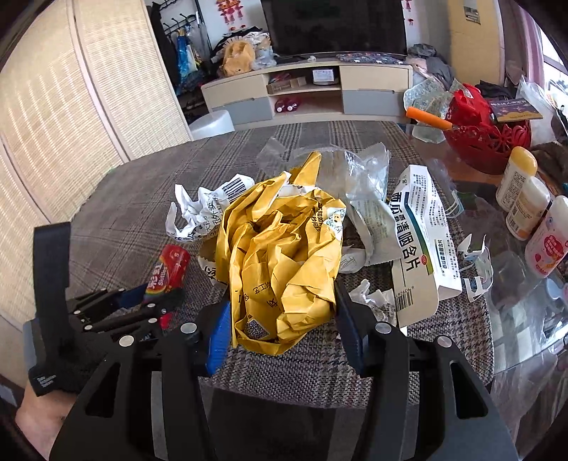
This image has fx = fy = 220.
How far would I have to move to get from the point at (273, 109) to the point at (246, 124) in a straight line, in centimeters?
~23.5 centimeters

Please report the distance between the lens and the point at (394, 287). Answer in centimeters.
~15.8 centimeters

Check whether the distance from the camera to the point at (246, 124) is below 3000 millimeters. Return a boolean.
true

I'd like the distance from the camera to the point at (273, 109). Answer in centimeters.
~141.6 centimeters

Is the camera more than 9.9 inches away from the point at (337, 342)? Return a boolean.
false

